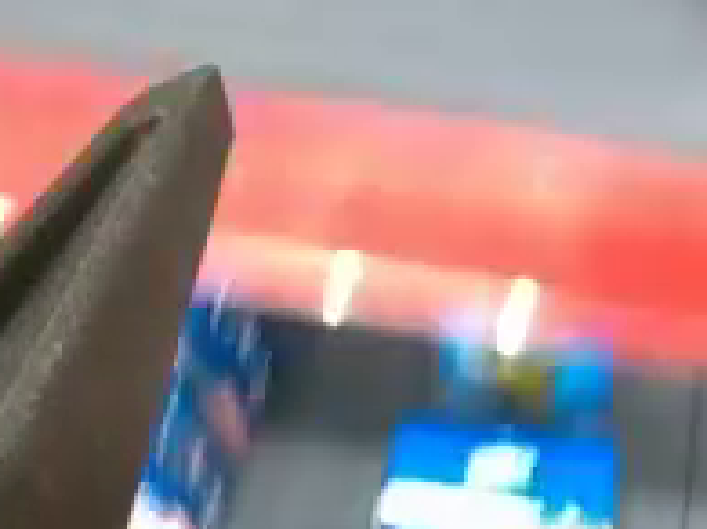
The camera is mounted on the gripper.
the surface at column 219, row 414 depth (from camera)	0.632 m.
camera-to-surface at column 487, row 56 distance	0.263 m.
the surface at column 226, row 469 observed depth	0.648 m.
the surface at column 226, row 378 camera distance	0.637 m.
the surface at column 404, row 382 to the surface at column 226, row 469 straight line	0.106 m.
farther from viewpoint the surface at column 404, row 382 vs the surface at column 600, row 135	The surface at column 404, row 382.
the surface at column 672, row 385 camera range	0.658 m.
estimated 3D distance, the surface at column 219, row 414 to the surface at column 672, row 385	0.244 m.
